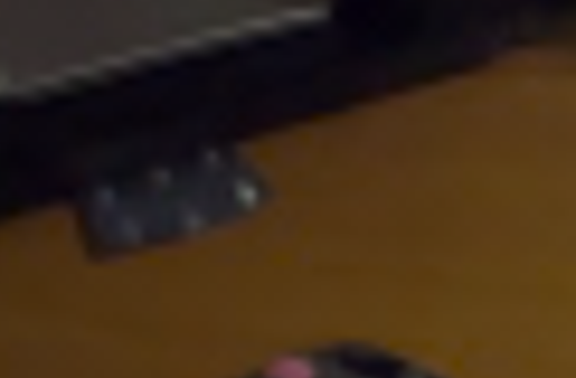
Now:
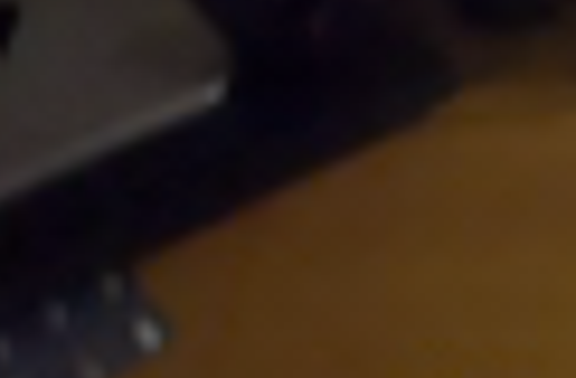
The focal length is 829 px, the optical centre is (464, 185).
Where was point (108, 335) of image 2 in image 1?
[209, 193]
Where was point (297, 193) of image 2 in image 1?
[379, 107]
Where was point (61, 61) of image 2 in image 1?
out of view
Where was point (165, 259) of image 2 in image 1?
[262, 143]
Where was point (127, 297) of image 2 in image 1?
[227, 166]
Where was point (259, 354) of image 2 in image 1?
[347, 218]
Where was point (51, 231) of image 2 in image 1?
[171, 100]
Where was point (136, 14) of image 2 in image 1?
out of view
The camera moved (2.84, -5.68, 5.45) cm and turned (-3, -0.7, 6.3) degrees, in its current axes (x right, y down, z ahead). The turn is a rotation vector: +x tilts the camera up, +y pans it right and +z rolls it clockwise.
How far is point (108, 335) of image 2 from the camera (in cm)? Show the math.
Same point in image 1: (209, 193)
Lens distortion: too large to triangulate
Depth by eye ≈ 27.6 cm
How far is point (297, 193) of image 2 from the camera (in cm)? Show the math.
Same point in image 1: (379, 107)
Lens distortion: small
Without the rotation = (379, 107) rotated by (3, 0.7, -6.3) degrees = (378, 72)
Parallax in y = 72 - 193 = -121 px
Pixels from centre = 72 - 185 = -113 px
Depth = (focal length × move down - pixels from centre × move ahead) / parallax = (829 × (-5.68) - (-113) × 5.45) / (-121) = (-4708.72 - (-615.85)) / (-121) = -4092.87 / (-121) = 33.8 cm
